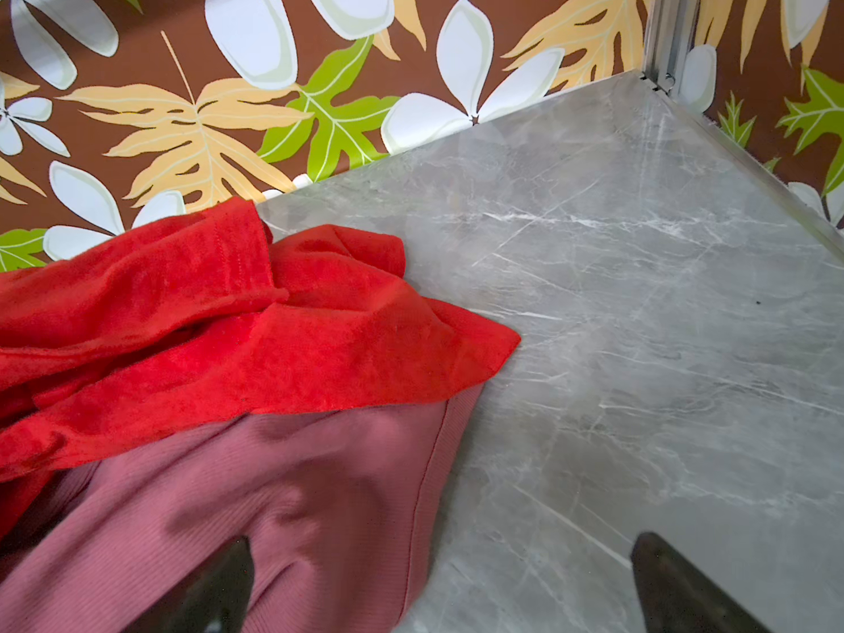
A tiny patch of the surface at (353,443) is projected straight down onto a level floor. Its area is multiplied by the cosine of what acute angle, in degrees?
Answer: 71 deg
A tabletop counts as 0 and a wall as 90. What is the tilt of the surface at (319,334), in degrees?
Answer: 37 deg
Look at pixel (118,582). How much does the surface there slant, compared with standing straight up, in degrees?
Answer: 65 deg
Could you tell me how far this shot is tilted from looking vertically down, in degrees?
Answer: 43 deg
